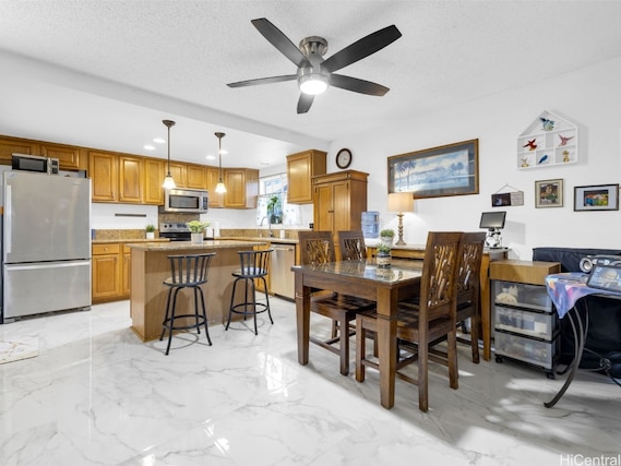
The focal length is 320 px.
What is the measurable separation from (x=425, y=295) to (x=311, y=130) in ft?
9.92

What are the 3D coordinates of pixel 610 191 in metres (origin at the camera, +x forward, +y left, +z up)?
(2.56, -2.35, 0.32)

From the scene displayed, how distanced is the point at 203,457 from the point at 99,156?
4520mm

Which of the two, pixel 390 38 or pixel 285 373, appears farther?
pixel 285 373

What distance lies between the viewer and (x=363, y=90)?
2.34 meters

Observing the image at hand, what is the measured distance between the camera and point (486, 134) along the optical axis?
323 cm

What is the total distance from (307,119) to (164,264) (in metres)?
2.33

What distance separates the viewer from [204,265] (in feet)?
10.7

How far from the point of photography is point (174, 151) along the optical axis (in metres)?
4.74

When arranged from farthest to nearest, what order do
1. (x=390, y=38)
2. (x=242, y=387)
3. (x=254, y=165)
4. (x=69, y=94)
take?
(x=254, y=165), (x=69, y=94), (x=242, y=387), (x=390, y=38)

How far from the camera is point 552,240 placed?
284 centimetres

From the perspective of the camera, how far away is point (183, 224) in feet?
18.4

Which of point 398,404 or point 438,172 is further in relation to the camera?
point 438,172

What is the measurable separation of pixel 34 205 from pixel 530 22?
498cm

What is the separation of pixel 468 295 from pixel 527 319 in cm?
46

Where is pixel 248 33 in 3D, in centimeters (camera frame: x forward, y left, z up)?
(214, 43, 136)

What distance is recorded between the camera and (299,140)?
4.42 m

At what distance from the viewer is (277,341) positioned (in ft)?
9.84

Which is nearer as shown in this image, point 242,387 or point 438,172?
point 242,387

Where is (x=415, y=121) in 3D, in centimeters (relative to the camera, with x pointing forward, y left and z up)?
(379, -124, 132)

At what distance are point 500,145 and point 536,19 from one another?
4.13ft

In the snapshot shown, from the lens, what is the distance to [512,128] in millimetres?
3062

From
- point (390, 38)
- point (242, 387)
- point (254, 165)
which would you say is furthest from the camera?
point (254, 165)
